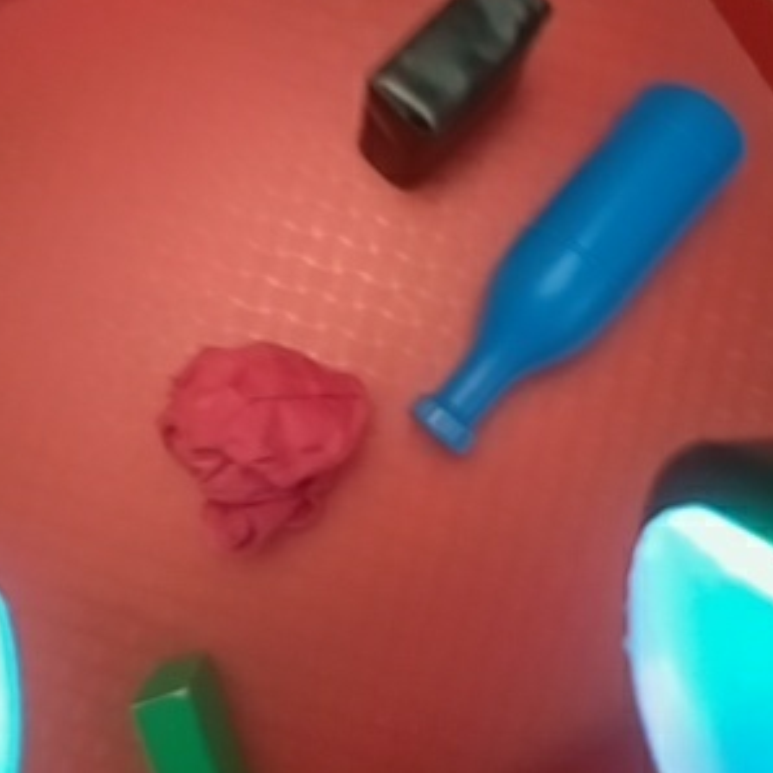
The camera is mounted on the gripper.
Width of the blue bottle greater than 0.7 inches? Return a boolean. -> True
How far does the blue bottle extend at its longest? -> 4.3 inches.
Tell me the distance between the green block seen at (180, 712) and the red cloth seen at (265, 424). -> 2.9 inches.
